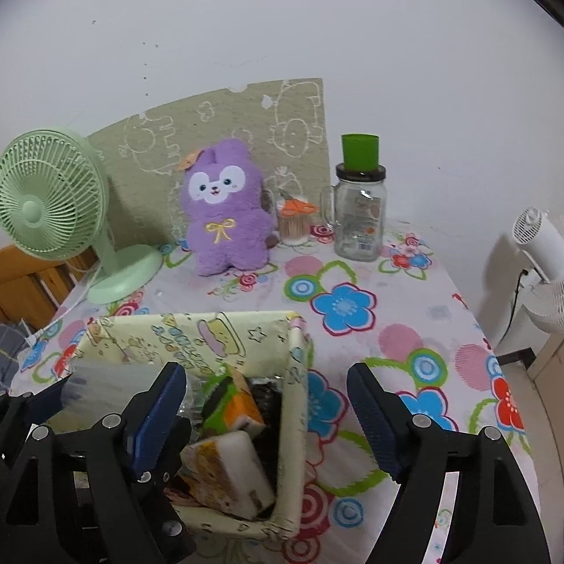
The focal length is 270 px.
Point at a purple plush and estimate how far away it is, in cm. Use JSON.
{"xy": [224, 208], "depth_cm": 36.8}
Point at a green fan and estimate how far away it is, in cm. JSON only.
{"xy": [51, 195], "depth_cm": 24.4}
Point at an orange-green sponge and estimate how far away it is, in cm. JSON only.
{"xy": [237, 404], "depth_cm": 17.3}
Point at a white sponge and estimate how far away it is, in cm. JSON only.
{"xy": [233, 473], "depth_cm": 11.6}
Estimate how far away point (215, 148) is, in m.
0.394
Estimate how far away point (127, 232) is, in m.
0.523
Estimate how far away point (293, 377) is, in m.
0.150
